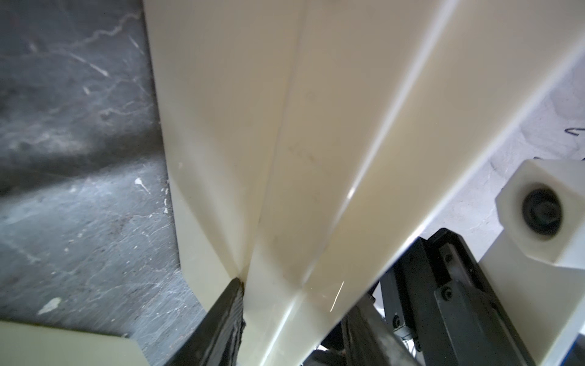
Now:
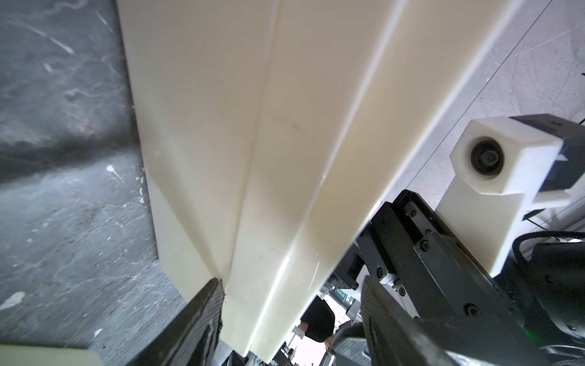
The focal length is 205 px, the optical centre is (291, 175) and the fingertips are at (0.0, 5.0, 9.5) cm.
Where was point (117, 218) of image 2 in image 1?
[143, 228]
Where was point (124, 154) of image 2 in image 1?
[150, 167]
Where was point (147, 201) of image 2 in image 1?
[171, 211]
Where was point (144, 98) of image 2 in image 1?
[170, 114]
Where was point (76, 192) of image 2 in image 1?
[107, 204]
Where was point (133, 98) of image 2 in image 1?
[160, 115]
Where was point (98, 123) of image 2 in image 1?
[128, 139]
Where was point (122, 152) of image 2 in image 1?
[149, 166]
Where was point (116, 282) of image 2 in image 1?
[141, 288]
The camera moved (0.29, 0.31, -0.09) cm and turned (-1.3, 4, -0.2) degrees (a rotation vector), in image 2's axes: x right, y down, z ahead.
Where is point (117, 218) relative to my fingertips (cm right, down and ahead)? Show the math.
Same point in image 1: (143, 228)
Lens distortion: small
Corrected for the turn = (143, 228) rotated by (1.3, -4, 0.2) degrees = (121, 225)
Parallax in y = 225 − 218 = 7 px, too small to triangulate
Depth ≈ 10.5 cm
Right of the camera = (x − centre x) × depth / focal length = (117 − 291) × 10.5 / 205 = -8.9 cm
Down from the camera = (y − centre y) × depth / focal length = (218 − 175) × 10.5 / 205 = 2.2 cm
From the fingertips = (right, down, depth) − fingertips = (-8.9, 2.2, 10.5) − (0.0, 5.0, 9.5) = (-8.9, -2.8, 1.0) cm
Would the fingertips close on that exact spot? no
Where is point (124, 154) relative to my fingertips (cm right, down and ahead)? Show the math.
Same point in image 1: (150, 167)
Lens distortion: small
Corrected for the turn = (150, 167) rotated by (1.3, -4, 0.2) degrees = (128, 161)
Parallax in y = 161 − 154 = 7 px, too small to triangulate
Depth ≈ 9.1 cm
Right of the camera = (x − centre x) × depth / focal length = (124 − 291) × 9.1 / 205 = -7.4 cm
Down from the camera = (y − centre y) × depth / focal length = (154 − 175) × 9.1 / 205 = -0.9 cm
From the fingertips = (right, down, depth) − fingertips = (-7.4, -0.9, 9.1) − (0.0, 5.0, 9.5) = (-7.4, -5.9, -0.4) cm
Would the fingertips close on that exact spot? no
